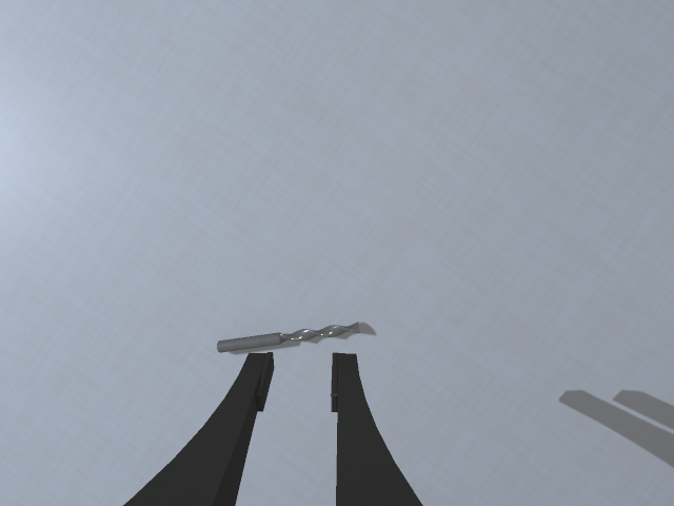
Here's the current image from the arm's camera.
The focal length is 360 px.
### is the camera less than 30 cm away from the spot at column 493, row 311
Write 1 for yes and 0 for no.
1

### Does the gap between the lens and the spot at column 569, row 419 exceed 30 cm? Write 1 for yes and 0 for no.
0

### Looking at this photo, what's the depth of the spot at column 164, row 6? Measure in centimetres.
Roughly 15.4 cm.

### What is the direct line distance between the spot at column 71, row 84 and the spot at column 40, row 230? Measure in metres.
Looks like 0.065 m.

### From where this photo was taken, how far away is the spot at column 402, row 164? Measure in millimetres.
Looks like 153 mm.

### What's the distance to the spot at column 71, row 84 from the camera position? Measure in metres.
The spot at column 71, row 84 sits about 0.157 m away.

